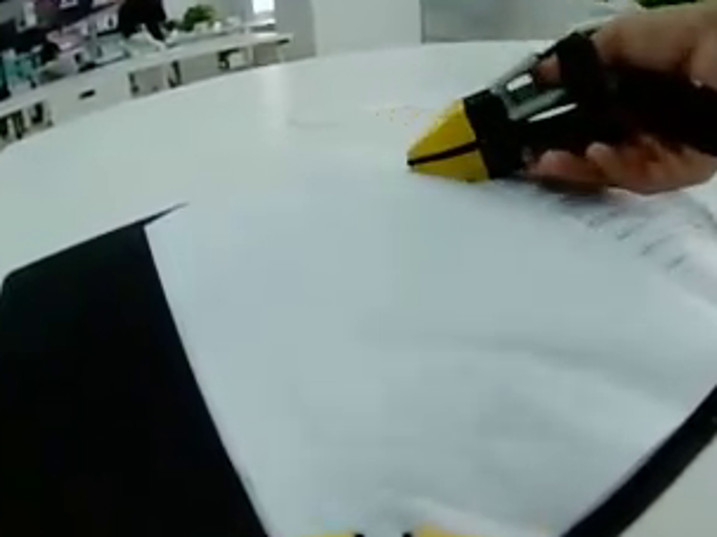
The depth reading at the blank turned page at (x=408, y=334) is 7.4 inches.
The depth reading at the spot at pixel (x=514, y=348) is 6.8 inches.
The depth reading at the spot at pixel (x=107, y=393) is 7.1 inches.
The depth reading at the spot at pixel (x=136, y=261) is 10.8 inches.
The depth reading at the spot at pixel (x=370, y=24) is 108.2 inches.
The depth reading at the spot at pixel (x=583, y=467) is 4.9 inches.
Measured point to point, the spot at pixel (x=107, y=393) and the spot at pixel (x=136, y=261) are 4.5 inches apart.
